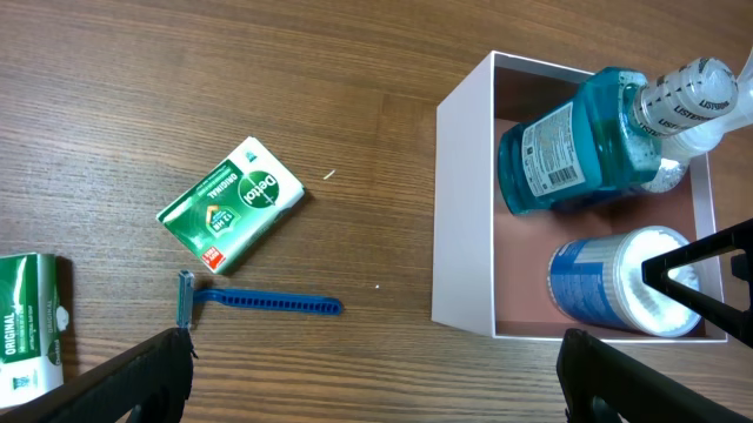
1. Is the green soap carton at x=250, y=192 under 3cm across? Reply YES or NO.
NO
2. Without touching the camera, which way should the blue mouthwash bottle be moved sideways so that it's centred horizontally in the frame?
left
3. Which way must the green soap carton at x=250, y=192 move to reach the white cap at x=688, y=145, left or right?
right
